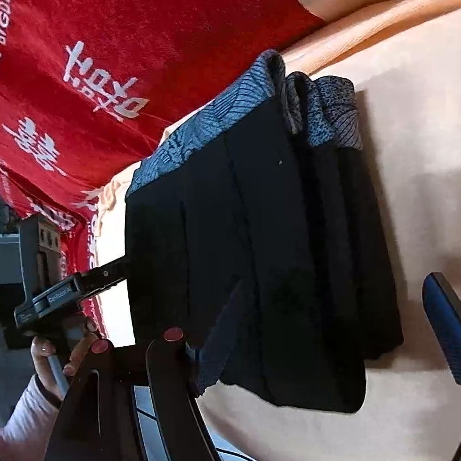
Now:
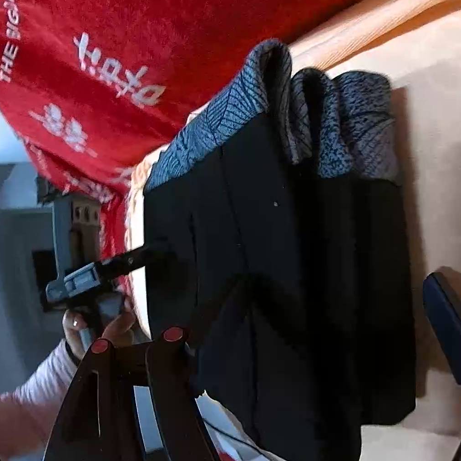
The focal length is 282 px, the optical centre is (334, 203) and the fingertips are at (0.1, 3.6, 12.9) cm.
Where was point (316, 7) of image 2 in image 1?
[292, 30]
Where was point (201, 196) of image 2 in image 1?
[200, 181]
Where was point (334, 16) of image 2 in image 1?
[305, 37]
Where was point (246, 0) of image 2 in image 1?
[239, 21]
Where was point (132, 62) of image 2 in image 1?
[122, 73]
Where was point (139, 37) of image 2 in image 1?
[136, 48]
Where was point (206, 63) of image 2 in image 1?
[192, 77]
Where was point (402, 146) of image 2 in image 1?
[364, 132]
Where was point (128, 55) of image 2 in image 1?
[120, 65]
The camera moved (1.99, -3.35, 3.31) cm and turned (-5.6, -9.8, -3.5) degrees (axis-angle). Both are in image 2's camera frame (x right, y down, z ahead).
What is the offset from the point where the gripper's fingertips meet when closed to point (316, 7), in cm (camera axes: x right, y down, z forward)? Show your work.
Match in image 1: (292, 30)
Lens distortion: too large to triangulate
Depth ≈ 15.2 cm
Right of the camera ≈ -1.1 cm
Down from the camera ≈ -12.9 cm
Offset = (right, down, depth) − fingertips = (-1.1, -12.9, 15.2) − (0.1, 3.6, 12.9) = (-1.2, -16.5, 2.3) cm
Would the fingertips close on that exact spot? no
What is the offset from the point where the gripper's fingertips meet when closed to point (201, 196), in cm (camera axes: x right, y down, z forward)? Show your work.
Match in image 1: (200, 181)
Lens distortion: large, but it mostly cancels out here
Corrected for the turn = (200, 181) rotated by (5.6, 9.8, 3.5) degrees = (256, 149)
Shift in x = 256 − 201 = 55 px
Pixels from centre = 256 − 334 = -78 px
Depth = (focal length × move right − pixels from centre × move ahead) / shift = (282 × 1.99 − (-78) × 3.31) / 55 = (561.18 − (-258.18)) / 55 = 819.36 / 55 = 14.9 cm
Right of the camera ≈ -7.6 cm
Down from the camera ≈ -0.4 cm
Offset = (right, down, depth) − fingertips = (-7.6, -0.4, 14.9) − (0.1, 3.6, 12.9) = (-7.7, -4.0, 2.0) cm
Would the fingertips close on that exact spot? no
